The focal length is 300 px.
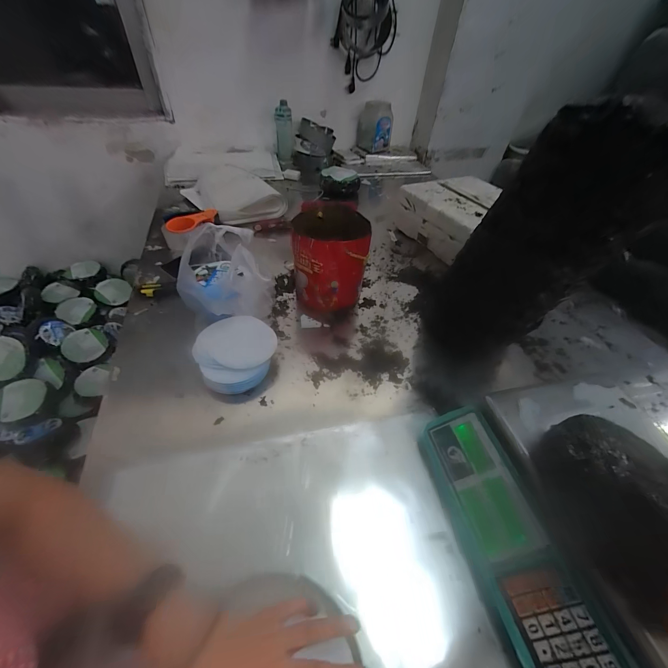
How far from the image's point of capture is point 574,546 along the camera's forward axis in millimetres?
340

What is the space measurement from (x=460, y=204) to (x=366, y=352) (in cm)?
53.5

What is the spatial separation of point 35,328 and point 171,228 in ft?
2.869

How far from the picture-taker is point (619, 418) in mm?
444

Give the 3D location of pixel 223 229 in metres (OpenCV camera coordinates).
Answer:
(-0.204, -0.193, 0.561)

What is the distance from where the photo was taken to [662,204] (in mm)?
358

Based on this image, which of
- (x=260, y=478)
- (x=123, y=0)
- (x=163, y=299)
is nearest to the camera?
(x=260, y=478)

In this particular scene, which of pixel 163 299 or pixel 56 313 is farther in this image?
pixel 56 313

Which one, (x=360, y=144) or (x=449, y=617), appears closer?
(x=449, y=617)

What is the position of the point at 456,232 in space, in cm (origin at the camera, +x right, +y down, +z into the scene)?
(32.9, -27.3, 81.4)

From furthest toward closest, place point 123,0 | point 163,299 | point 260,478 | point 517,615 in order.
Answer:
point 123,0 → point 163,299 → point 260,478 → point 517,615

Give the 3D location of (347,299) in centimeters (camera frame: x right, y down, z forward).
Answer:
(3.2, -8.1, 70.7)

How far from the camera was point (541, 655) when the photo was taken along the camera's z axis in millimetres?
316

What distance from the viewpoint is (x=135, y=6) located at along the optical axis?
98.5cm

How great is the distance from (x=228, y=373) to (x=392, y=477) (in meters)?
0.330

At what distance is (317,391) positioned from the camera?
0.566m

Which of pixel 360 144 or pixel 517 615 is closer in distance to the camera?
pixel 517 615

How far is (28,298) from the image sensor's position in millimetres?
1357

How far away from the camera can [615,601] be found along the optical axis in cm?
30.6

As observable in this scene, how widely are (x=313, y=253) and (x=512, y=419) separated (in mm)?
440

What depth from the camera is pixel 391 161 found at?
142.1cm

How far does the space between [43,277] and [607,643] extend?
2.059m

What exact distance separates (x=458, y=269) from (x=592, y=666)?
0.545m
